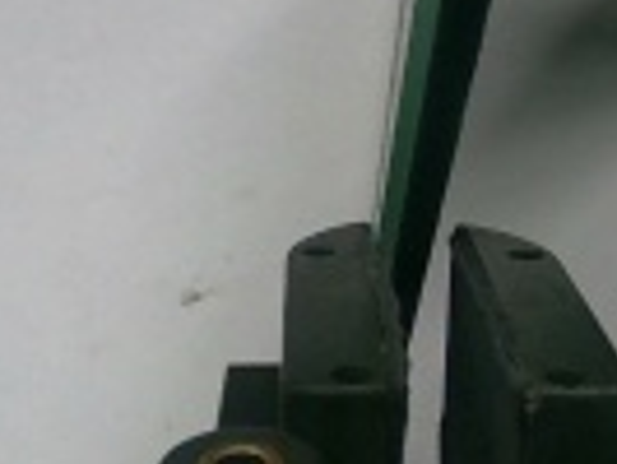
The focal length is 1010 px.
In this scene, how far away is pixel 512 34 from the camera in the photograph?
219 mm

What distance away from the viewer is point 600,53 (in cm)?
21.0

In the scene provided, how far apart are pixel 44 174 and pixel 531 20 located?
0.356 feet

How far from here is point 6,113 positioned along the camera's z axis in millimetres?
233

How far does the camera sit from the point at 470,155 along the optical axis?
0.199 meters

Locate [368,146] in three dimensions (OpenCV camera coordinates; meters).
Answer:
(0.012, -0.017, 0.206)

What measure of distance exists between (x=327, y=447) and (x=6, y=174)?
15.6 cm

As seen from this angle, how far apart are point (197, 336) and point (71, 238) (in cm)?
3.8

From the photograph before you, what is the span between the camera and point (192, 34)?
9.39 inches

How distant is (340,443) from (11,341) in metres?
0.124

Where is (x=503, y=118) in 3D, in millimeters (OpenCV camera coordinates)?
(39, -22, 204)

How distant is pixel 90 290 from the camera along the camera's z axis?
19.5cm

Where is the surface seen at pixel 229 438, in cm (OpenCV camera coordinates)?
(-0.6, 1.7, 8.0)

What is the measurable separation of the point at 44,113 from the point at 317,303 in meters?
0.149

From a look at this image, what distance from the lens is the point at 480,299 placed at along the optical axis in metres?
0.098

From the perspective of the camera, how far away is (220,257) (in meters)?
0.194

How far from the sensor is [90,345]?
18.7 centimetres
